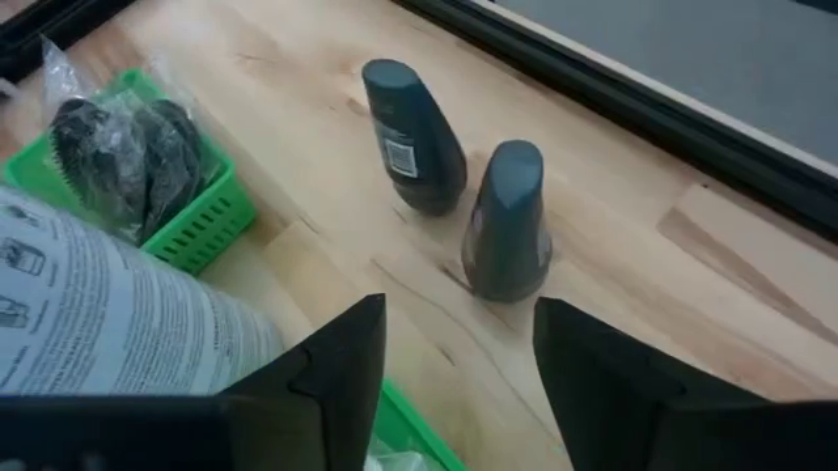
Operator question: is the tiny black bottle near column 417, row 139 on the right of the gripper? (Y/N)
Answer: N
Is the green tray near column 197, row 236 inside 11 inches of the manipulator's finger tips? (Y/N)
Answer: Y
How far forward along the approach axis does the tiny black bottle near column 417, row 139 sit relative to the gripper's fingertips? No need to be exact. Use a full sentence.
Answer: The forward distance from the fingertips along the tool axis to the tiny black bottle near column 417, row 139 is 4 inches.
